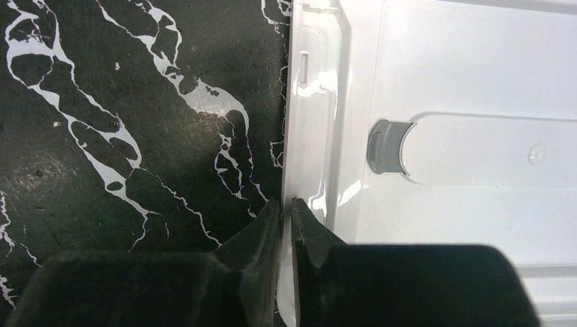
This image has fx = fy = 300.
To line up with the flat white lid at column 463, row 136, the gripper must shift right.
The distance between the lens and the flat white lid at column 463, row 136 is 160 mm.
